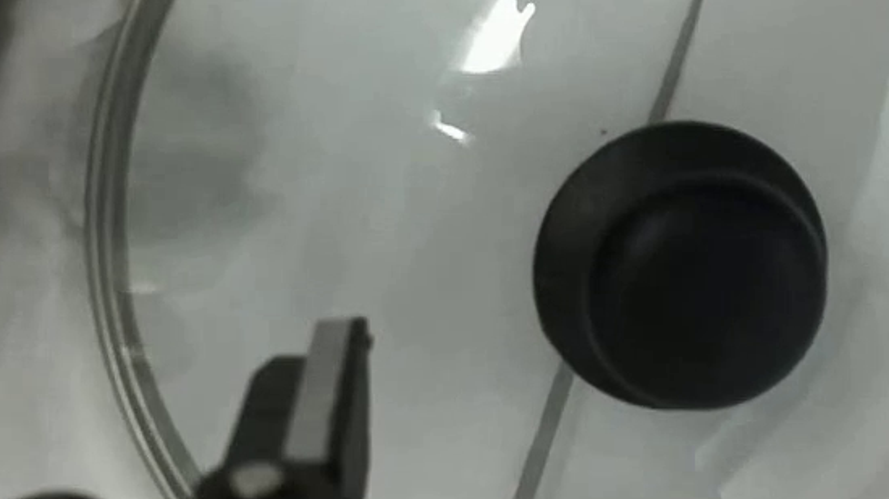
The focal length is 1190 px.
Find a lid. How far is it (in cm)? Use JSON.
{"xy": [645, 78], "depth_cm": 27.2}
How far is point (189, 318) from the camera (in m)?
0.28
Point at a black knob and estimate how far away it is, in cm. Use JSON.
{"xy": [681, 247], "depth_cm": 23.7}
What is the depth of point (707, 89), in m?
0.27
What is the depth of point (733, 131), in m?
0.26
